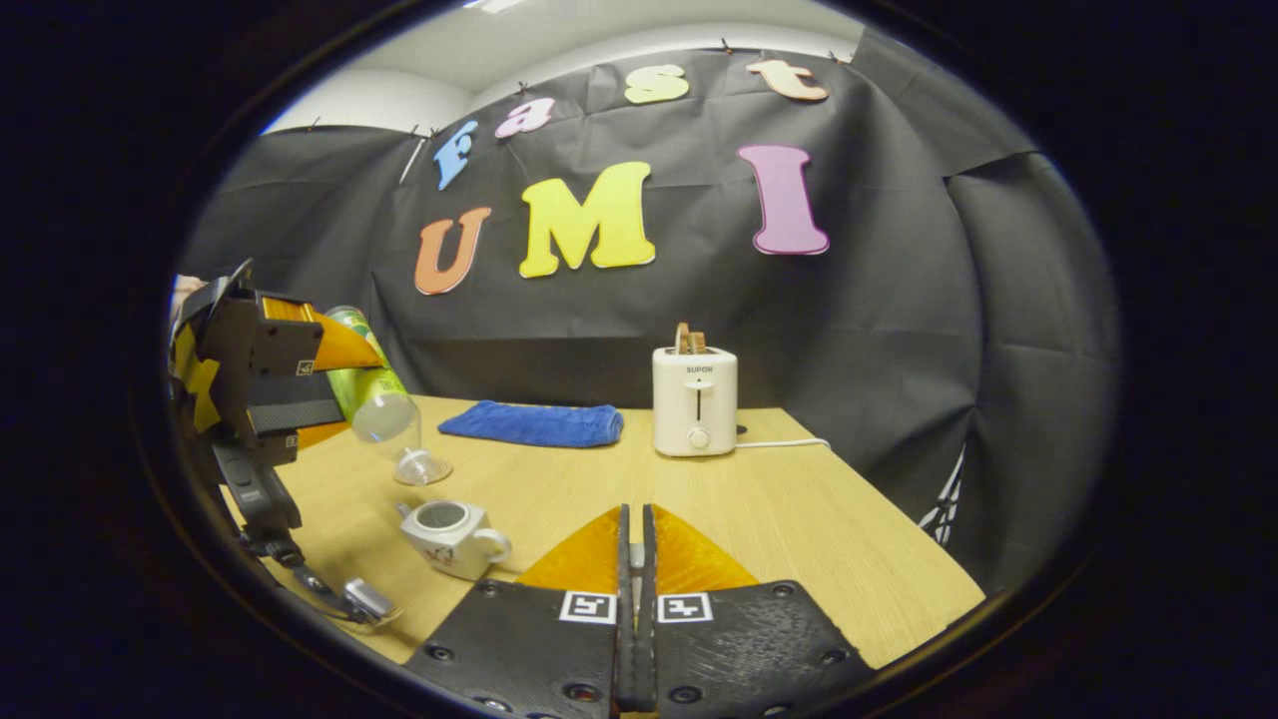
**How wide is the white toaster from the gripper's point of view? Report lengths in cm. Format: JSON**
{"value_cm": 12.0}

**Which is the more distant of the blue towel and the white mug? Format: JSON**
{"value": "blue towel"}

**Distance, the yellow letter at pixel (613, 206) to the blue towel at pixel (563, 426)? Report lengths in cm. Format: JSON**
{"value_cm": 56.8}

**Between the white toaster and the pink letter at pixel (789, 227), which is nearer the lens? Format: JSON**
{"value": "white toaster"}

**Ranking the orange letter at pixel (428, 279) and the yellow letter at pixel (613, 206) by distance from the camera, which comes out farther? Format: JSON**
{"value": "orange letter"}

